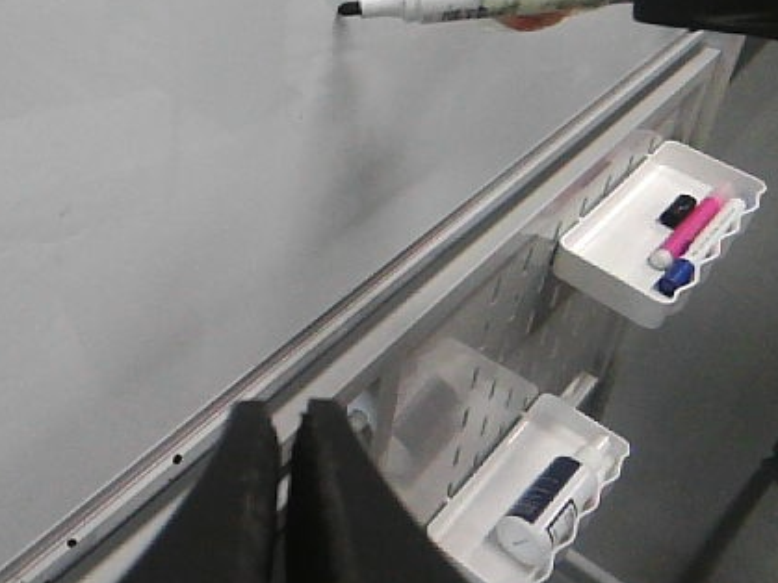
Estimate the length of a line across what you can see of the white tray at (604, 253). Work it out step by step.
Physical span ≈ 8.8 cm
Opposite edges: (613, 191), (709, 268)
Apparent span = √((709 − 613)² + (268 − 191)²) = 123 px
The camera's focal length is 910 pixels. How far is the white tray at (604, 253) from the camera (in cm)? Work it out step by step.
Depth = focal length × physical span / apparent span = 910 × 8.8 / 123 = 65.1 cm
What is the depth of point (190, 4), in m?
0.26
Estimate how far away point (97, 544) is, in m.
0.32
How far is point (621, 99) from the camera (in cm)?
57.4
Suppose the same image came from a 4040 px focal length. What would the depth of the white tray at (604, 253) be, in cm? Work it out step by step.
Depth = focal length × physical span / apparent span = 4040 × 8.8 / 123 = 289.0 cm
